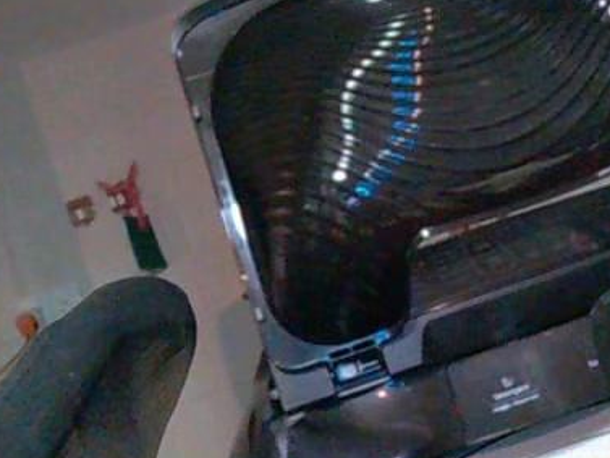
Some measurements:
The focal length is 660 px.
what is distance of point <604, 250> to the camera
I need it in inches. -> About 23.1 in from the camera.
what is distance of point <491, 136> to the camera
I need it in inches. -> About 22.9 in from the camera.
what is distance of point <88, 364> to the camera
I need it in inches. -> About 2.8 in from the camera.
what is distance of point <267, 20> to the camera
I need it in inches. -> About 26.2 in from the camera.
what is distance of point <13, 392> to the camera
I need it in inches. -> About 2.7 in from the camera.
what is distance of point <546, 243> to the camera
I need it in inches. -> About 23.2 in from the camera.
